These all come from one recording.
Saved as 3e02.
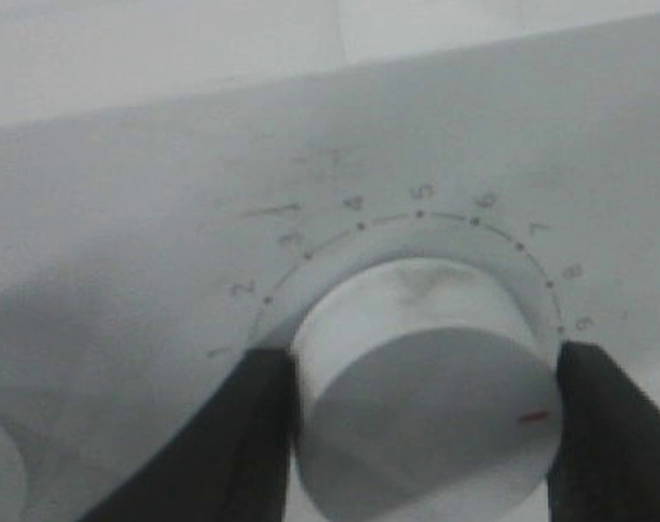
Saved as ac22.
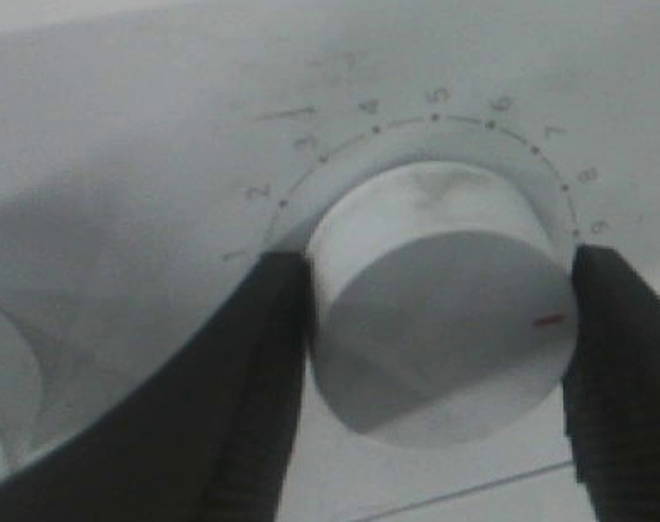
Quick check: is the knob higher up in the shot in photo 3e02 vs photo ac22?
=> no
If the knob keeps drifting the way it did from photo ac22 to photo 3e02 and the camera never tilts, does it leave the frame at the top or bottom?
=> bottom
